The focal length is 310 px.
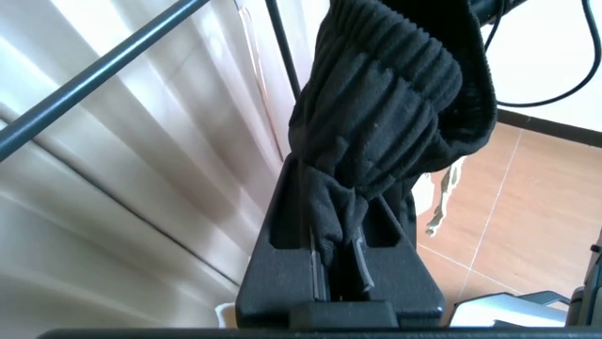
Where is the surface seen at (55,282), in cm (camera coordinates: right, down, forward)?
(-54.1, 24.7, 67.6)

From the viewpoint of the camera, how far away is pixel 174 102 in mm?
777

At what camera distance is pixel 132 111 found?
2.216ft

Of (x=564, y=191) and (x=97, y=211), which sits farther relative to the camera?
(x=564, y=191)

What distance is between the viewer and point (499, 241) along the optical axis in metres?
1.291

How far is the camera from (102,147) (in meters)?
0.661

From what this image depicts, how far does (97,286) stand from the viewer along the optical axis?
0.766 m

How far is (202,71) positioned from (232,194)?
453 mm

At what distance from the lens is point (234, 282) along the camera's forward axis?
1262mm

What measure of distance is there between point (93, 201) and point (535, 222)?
1.601 metres

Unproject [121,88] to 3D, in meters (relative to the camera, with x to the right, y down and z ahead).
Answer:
(-0.367, -0.169, 0.632)

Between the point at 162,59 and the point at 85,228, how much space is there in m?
0.425

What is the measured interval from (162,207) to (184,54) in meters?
0.415

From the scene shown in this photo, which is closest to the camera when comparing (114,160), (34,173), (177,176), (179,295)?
(34,173)

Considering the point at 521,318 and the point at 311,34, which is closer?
the point at 521,318

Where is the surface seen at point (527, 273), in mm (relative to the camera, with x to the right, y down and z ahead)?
(897, 405, 1202)

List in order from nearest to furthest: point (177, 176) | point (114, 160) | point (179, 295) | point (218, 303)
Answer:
point (114, 160) < point (177, 176) < point (179, 295) < point (218, 303)

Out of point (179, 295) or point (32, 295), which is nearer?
point (32, 295)

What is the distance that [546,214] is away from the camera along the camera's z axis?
4.297ft

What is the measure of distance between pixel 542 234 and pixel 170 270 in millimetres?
1450

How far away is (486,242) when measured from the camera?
4.265 ft

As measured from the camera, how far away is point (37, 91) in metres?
0.514

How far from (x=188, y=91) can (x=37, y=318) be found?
0.629 metres
